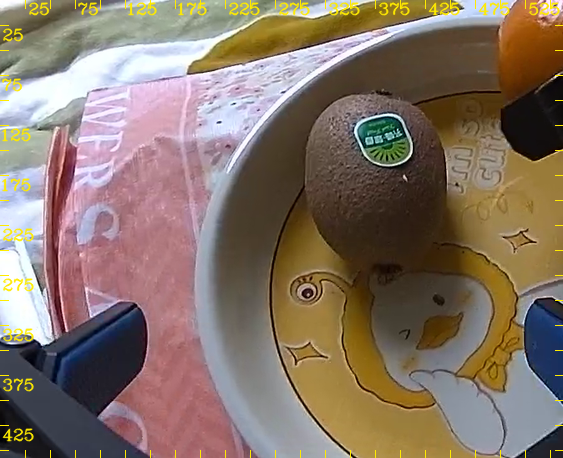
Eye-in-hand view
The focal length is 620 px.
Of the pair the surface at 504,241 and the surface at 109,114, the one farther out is the surface at 109,114.
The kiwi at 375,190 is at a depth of 20cm.
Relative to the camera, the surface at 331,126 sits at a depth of 21cm.
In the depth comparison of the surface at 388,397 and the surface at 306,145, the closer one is the surface at 388,397.
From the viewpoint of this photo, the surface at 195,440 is 22cm away.
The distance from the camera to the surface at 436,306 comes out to 21cm.
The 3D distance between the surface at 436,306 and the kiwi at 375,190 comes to 5cm.
